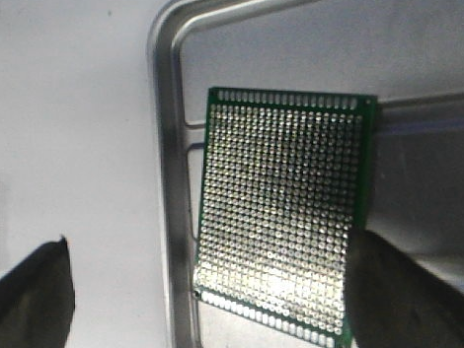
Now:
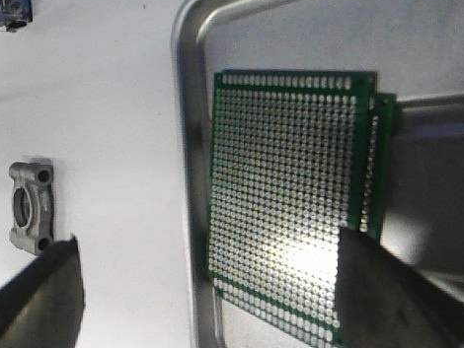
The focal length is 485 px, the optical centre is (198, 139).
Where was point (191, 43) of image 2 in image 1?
[166, 51]
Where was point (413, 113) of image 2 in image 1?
[392, 113]
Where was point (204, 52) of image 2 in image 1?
[180, 60]
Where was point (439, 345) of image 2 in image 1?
on the gripper
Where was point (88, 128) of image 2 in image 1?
[39, 137]
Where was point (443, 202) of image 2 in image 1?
[423, 191]
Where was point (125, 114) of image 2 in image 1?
[86, 122]
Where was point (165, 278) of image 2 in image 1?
[132, 288]
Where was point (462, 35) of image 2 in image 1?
[437, 44]
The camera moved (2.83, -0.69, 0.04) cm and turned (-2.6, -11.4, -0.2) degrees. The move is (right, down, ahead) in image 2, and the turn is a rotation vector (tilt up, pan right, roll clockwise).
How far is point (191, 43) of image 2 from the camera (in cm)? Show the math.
In image 1: (166, 51)
Lens distortion: small
With the camera's turn undone = (166, 51) rotated by (2.6, 11.4, 0.2) degrees = (263, 27)
Shift in x = 263 − 191 = 72 px
Pixels from centre = 263 − 198 = 65 px
Depth = (focal length × move right − pixels from centre × move ahead) / shift = (485 × 2.83 − 65 × 0.04) / 72 = (1372.55 − 2.6) / 72 = 1369.95 / 72 = 19.0 cm
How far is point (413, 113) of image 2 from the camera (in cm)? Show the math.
In image 1: (392, 113)
Lens distortion: small
With the camera's turn undone = (392, 113) rotated by (2.6, 11.4, 0.2) degrees = (517, 88)
Shift in x = 517 − 413 = 104 px
Pixels from centre = 517 − 198 = 319 px
Depth = (focal length × move right − pixels from centre × move ahead) / shift = (485 × 2.83 − 319 × 0.04) / 104 = (1372.55 − 12.76) / 104 = 1359.79 / 104 = 13.1 cm
